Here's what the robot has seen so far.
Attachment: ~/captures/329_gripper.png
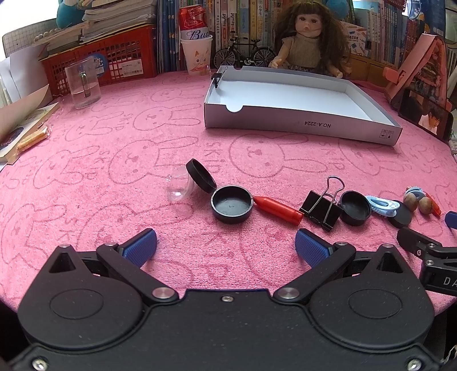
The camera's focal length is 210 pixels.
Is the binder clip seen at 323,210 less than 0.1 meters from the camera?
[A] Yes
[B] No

B

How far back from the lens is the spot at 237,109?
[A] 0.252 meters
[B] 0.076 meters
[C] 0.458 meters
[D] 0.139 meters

A

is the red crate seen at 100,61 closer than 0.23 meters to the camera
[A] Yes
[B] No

B

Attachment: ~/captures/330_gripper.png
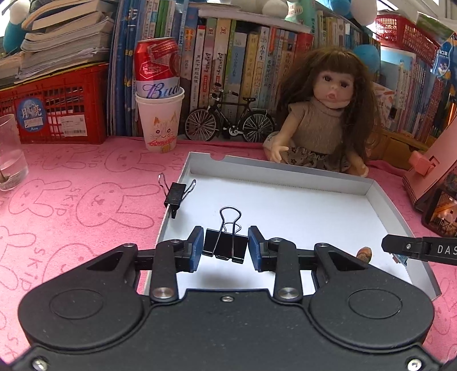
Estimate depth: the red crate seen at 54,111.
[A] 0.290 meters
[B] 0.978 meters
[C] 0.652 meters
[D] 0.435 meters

A

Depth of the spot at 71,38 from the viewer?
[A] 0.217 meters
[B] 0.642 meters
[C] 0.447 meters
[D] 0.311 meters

A

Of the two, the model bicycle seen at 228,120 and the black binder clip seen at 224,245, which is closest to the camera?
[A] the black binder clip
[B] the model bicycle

A

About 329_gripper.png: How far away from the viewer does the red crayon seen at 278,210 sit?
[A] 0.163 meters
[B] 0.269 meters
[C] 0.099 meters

A

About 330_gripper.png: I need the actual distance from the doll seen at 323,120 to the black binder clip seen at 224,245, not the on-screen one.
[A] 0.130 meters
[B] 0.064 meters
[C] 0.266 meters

C

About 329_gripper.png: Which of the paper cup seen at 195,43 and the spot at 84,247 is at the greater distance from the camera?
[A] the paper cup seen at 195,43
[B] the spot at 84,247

A

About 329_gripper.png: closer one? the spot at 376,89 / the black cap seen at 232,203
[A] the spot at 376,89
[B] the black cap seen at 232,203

B

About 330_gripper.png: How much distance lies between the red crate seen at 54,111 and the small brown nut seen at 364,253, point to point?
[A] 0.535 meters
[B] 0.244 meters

A

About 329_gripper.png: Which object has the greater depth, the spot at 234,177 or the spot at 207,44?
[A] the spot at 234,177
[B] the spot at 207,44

B

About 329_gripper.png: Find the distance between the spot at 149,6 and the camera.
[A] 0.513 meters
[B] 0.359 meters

B

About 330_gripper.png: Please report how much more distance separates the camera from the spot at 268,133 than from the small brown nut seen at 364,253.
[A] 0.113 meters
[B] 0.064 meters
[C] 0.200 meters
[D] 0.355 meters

C

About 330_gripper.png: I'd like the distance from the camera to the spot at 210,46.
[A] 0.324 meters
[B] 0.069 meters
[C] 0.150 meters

A

